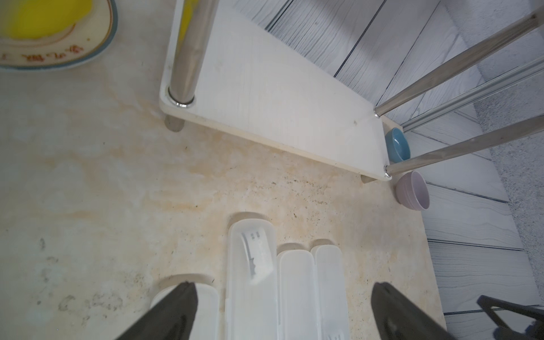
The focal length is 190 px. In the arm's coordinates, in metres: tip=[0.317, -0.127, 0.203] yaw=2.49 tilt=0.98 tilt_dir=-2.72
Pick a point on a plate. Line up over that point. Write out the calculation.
Plate: at (70, 47)
Where the gripper would land: (191, 268)
Error right in the picture ≈ -0.161 m
Error up in the picture ≈ 0.219 m
Picture right, in the arm's axes = (cos(yaw), sin(yaw)) = (cos(2.49), sin(2.49)) = (-0.795, 0.606)
Picture up, in the arm's axes = (-sin(yaw), cos(yaw)) = (-0.606, -0.795)
Move = error right · picture right + error up · picture up = -0.161 · (-0.795, 0.606) + 0.219 · (-0.606, -0.795) = (-0.005, -0.272) m
New position = tip + move = (0.317, -0.127) + (-0.005, -0.272) = (0.312, -0.399) m
Distance to move = √((-0.005)² + (-0.272)²) = 0.272 m
Lined up already (within 0.02 m)? 0.272 ≥ 0.02, so no
